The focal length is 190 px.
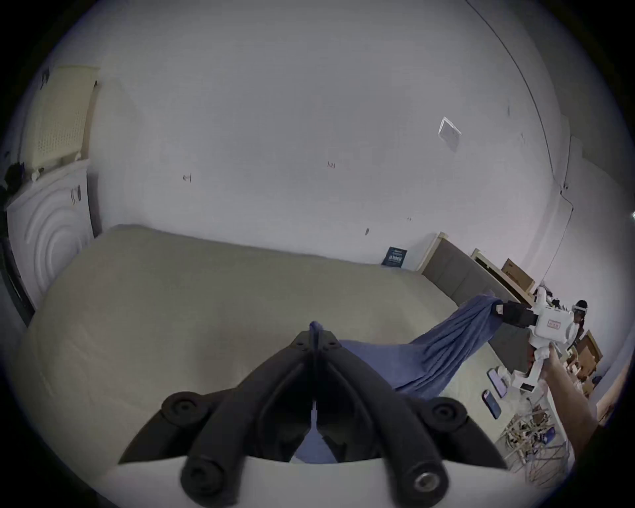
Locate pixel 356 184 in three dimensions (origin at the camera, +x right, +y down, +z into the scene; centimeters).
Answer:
(19.4, -35.6, 89.8)

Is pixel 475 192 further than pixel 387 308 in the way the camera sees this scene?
Yes

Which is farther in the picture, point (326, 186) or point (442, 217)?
point (442, 217)

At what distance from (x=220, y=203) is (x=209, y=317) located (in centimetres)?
53.4

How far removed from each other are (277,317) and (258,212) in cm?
50.7

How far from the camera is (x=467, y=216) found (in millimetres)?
1222

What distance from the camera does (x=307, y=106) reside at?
0.645 metres

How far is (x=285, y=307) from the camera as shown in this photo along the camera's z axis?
62.0 cm

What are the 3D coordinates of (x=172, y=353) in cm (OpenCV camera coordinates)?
(-36.0, 24.3, 32.9)

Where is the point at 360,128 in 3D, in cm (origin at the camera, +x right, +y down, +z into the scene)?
(20.4, -60.2, 74.8)

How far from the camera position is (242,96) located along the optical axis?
0.555 meters

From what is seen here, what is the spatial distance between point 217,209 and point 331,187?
1.819ft

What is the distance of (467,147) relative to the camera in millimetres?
894

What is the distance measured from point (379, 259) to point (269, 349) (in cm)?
93.8

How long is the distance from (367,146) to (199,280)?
3.080 feet

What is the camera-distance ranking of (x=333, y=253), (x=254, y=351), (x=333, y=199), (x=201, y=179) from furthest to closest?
(x=333, y=253) > (x=333, y=199) > (x=201, y=179) > (x=254, y=351)

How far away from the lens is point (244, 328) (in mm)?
488

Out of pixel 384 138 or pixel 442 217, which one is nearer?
pixel 384 138

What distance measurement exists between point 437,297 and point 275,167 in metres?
1.154

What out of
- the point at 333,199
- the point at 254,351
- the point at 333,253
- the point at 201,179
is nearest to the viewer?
the point at 254,351

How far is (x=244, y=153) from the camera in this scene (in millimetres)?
692

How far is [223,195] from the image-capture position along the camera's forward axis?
0.759 metres

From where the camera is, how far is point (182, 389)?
0.886 feet
